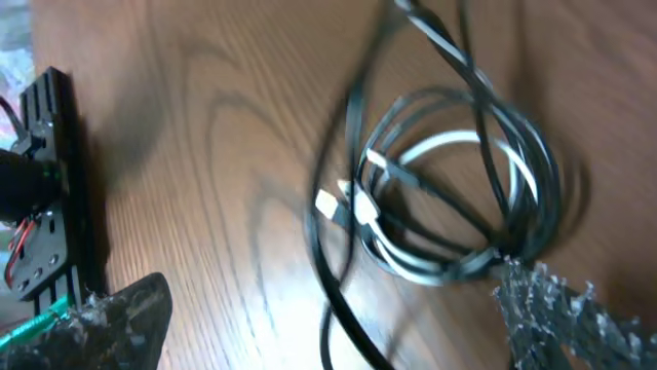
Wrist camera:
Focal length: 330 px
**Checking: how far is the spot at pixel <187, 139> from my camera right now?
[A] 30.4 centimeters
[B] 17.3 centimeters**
[A] 30.4 centimeters

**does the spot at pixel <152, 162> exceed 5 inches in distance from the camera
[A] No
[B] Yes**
[B] Yes

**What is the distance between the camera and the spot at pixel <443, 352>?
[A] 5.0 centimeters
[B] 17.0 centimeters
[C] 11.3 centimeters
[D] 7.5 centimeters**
[B] 17.0 centimeters

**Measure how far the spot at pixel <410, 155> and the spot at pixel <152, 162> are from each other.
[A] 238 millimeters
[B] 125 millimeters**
[A] 238 millimeters

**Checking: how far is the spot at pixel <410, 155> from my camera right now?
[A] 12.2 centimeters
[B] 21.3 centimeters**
[B] 21.3 centimeters

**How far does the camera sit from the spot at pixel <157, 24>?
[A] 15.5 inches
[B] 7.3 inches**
[A] 15.5 inches

